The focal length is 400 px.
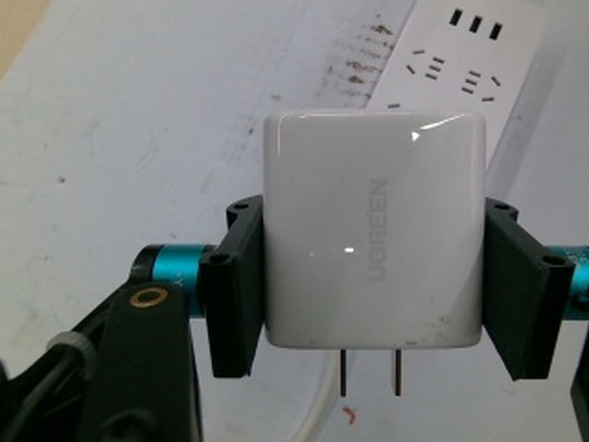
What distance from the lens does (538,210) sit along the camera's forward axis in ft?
0.836

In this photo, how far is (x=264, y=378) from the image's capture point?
0.266m

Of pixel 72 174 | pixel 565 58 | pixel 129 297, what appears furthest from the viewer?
pixel 72 174

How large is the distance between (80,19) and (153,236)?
0.196 m

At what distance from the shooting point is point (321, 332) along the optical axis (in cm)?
8.6

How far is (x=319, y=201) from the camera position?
0.260ft

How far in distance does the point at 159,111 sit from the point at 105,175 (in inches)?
2.46

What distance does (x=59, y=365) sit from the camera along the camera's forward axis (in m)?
0.065

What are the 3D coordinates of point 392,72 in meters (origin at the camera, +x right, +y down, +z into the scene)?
(0.065, -0.098, 0.259)

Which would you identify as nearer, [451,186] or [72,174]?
[451,186]

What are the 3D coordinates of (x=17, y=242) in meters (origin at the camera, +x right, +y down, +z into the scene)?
(-0.204, 0.016, 0.314)

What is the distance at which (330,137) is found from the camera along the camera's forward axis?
0.078 metres

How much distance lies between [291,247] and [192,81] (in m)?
0.268

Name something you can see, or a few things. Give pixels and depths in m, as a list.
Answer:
- white square charger [370,227]: 0.077 m
- strip [466,58]: 0.252 m

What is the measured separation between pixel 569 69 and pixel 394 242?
0.932 ft

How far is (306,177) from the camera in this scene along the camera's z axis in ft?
0.264

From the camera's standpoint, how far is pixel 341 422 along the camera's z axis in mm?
253
